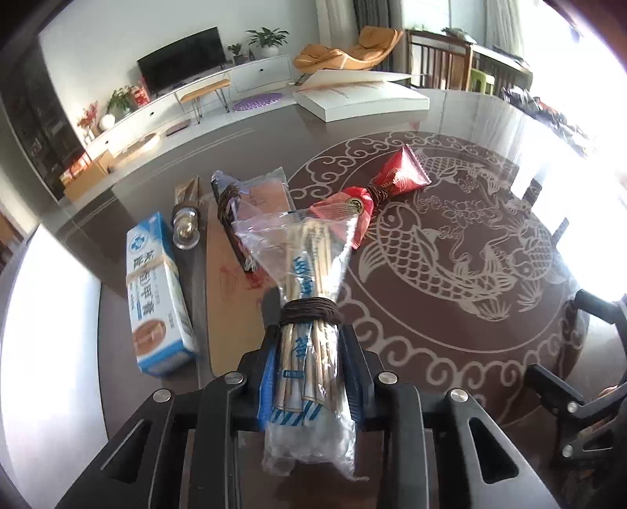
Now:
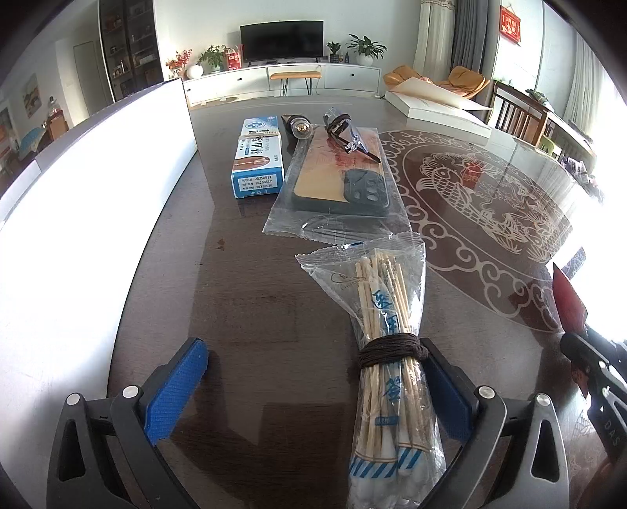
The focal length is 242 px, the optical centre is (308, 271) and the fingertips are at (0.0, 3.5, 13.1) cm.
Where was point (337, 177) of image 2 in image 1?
[257, 317]
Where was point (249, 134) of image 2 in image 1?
[135, 269]
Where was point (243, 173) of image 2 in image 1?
[148, 360]
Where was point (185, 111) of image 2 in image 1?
[67, 253]
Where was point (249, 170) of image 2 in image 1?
[151, 354]
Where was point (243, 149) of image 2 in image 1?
[134, 307]
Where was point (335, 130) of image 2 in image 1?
[227, 216]
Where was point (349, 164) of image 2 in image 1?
[263, 280]
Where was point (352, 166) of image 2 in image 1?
[267, 283]
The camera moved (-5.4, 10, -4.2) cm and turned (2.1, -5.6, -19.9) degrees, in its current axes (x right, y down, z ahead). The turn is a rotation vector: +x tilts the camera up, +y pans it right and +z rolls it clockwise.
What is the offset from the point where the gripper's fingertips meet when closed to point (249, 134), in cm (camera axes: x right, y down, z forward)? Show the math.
In image 1: (135, 269)
Lens distortion: too large to triangulate
Depth by eye ≈ 21.5 cm
Right of the camera ≈ -6.0 cm
Down from the camera ≈ -14.1 cm
Offset = (right, down, depth) - fingertips = (-6.0, -14.1, 21.5) - (0.0, 3.5, 13.1) = (-6.0, -17.6, 8.4) cm
Between the fingers? no
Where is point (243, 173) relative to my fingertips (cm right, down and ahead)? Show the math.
In image 1: (148, 360)
Lens distortion: too large to triangulate
Depth by eye ≈ 17.0 cm
Right of the camera ≈ -4.9 cm
Down from the camera ≈ -7.5 cm
Offset = (right, down, depth) - fingertips = (-4.9, -7.5, 17.0) - (0.0, 3.5, 13.1) = (-4.9, -11.0, 3.9) cm
Between the fingers? no
